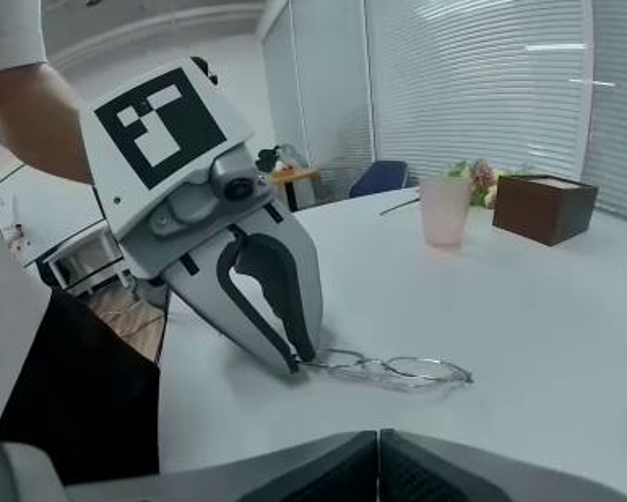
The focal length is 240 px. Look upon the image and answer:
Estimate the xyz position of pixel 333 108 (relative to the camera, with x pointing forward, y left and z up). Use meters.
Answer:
(1.857, -0.112, 1.096)

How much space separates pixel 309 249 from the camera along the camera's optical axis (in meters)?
0.183

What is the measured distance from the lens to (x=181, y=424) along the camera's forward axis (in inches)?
6.23

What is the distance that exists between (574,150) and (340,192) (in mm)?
1730

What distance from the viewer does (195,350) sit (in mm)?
243

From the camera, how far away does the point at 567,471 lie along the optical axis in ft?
0.167

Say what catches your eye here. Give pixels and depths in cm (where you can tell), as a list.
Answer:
- brown box (544, 203): 28.7 cm
- pink cup (445, 210): 31.8 cm
- glasses (390, 371)

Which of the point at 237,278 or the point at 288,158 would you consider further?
the point at 288,158

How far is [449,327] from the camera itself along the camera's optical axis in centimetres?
18.9

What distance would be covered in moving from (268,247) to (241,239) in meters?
0.019

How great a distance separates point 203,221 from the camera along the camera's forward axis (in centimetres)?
15.3

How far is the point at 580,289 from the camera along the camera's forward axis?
0.182 m

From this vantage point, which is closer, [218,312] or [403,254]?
[218,312]

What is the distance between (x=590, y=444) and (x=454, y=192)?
0.318 metres

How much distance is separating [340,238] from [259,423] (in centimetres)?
35.3

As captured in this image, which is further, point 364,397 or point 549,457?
point 364,397

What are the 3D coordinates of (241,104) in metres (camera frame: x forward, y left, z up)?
(3.441, 1.058, 2.047)

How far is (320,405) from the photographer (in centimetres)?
14.9
